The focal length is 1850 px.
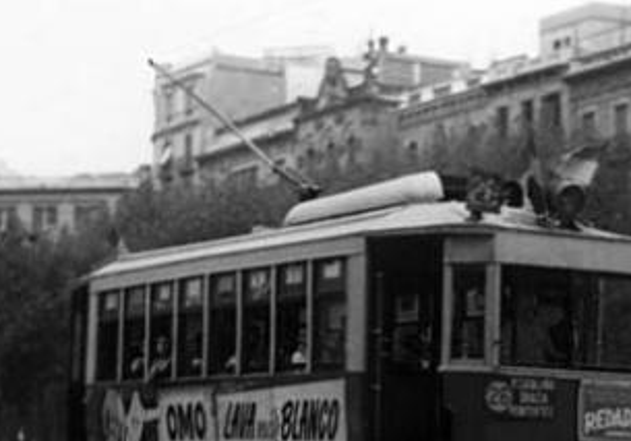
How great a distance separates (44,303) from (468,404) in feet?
182

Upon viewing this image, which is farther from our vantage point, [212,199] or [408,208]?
[212,199]

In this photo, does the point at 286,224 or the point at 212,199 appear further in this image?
the point at 212,199

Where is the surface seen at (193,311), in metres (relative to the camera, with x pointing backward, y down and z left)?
(-20.71, 1.01, 1.34)

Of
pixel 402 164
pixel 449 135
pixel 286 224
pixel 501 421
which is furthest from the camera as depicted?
pixel 449 135

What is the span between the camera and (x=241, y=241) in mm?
19840

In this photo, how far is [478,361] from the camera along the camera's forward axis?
16578mm

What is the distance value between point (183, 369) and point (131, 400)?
1225mm

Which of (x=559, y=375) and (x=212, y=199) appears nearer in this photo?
(x=559, y=375)

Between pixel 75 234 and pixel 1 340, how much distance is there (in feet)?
36.0

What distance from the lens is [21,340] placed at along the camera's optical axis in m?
70.9

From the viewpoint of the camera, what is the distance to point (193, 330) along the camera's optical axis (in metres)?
20.7

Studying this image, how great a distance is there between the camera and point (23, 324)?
6998cm

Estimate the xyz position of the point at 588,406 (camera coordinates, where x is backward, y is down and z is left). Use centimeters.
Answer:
(-1684, 170, -250)

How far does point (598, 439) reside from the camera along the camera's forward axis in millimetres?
16796

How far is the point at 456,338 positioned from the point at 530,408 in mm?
928

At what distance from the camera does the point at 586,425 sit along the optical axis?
16785mm

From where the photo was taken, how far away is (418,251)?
17.2 meters

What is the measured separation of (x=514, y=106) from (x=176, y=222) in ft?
53.7

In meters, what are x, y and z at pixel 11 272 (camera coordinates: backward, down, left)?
(-70.66, 1.96, 11.29)

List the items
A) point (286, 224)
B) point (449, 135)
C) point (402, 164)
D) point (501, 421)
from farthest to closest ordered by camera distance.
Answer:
point (449, 135) → point (402, 164) → point (286, 224) → point (501, 421)

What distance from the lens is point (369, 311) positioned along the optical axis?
57.0 ft

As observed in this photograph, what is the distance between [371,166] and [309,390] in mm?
38951
